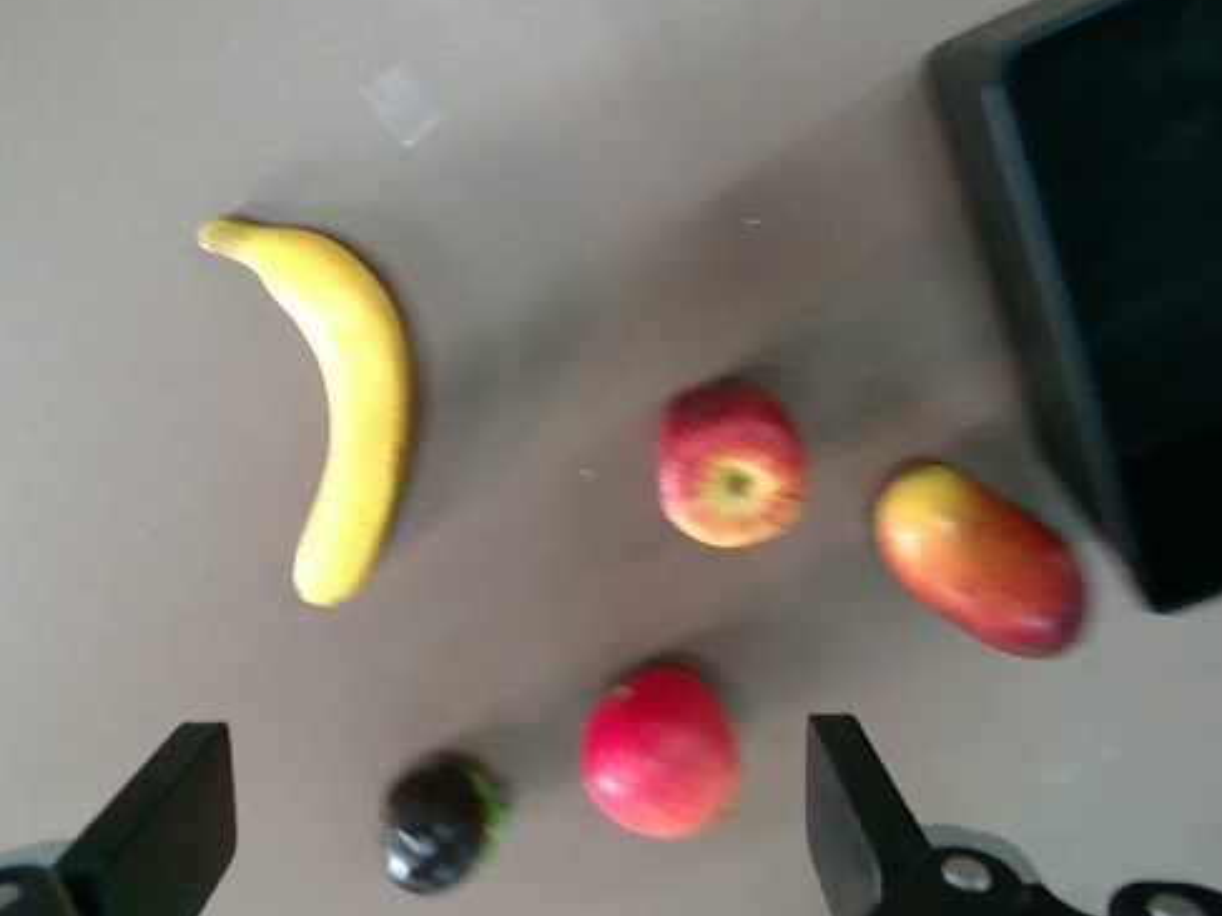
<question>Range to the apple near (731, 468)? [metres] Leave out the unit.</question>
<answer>0.409</answer>
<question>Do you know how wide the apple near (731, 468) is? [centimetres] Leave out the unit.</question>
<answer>6.4</answer>
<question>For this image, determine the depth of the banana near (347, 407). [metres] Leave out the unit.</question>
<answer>0.429</answer>
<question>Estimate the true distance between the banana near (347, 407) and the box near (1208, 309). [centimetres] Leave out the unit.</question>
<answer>39.5</answer>
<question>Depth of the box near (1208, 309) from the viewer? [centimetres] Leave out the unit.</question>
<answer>44.6</answer>
